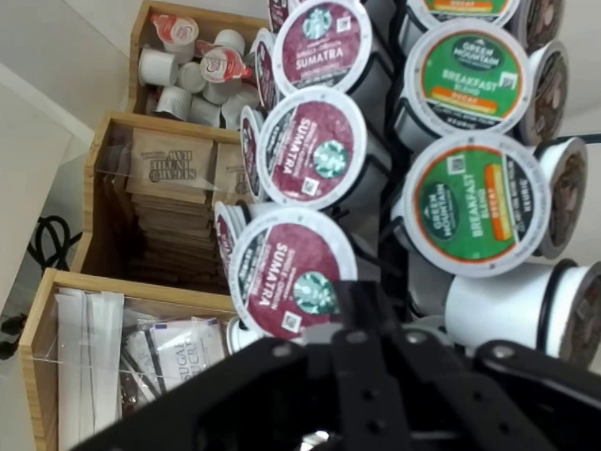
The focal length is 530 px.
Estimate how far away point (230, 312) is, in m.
0.341
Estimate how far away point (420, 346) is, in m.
0.124
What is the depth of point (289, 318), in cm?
18.1
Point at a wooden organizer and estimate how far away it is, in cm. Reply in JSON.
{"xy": [157, 300], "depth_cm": 34.4}
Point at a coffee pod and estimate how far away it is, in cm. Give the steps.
Position in the image: (470, 209)
Endpoints: (409, 170), (543, 237)
Span in the image = √((543 − 409)² + (237 − 170)²) = 150 px
Physical span ≈ 4.7 cm
Distance from the camera = focal length × physical span ÷ span in the image = 530 × 4.7 ÷ 150 = 16.6 cm
